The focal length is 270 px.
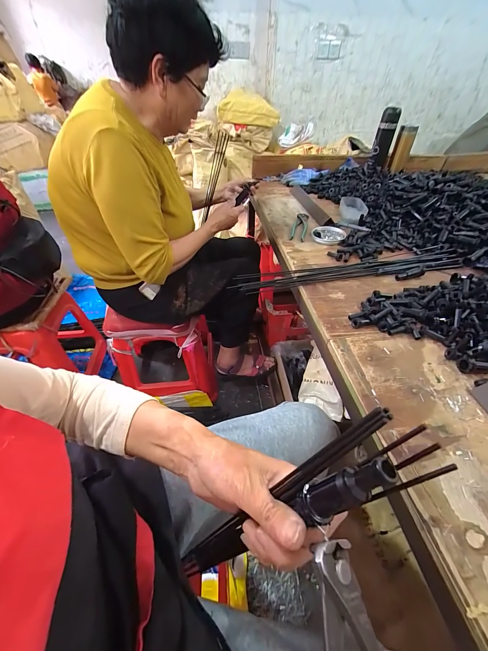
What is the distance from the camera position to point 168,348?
133.5cm

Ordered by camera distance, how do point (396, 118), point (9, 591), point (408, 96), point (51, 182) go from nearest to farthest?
point (9, 591) → point (51, 182) → point (396, 118) → point (408, 96)

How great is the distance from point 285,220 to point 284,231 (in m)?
0.08

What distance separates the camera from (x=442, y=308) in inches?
18.41

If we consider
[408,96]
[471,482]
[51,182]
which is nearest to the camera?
[471,482]

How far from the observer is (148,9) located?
19.22 inches

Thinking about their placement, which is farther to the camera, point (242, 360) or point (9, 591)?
point (242, 360)

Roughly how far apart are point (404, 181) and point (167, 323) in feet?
2.91

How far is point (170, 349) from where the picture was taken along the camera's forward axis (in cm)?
133.6

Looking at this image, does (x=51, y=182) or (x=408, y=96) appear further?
(x=408, y=96)

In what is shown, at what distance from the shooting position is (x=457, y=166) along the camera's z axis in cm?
109.6

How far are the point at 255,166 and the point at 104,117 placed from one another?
2.141 feet

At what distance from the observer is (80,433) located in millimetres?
325

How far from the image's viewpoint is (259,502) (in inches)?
7.35

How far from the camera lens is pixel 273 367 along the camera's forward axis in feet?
3.62

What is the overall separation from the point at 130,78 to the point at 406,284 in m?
0.73

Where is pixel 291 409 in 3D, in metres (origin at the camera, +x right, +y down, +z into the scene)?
(0.073, 0.130, 0.412)

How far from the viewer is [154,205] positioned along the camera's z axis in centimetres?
61.9

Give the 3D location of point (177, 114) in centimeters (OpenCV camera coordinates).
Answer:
(-15.3, -48.5, 61.2)

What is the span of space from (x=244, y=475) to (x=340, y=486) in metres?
0.08

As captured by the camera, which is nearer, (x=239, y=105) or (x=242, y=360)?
(x=242, y=360)

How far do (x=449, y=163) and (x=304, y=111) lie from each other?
153.2cm

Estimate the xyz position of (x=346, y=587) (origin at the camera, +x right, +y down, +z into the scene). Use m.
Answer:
(0.057, 0.145, 0.147)
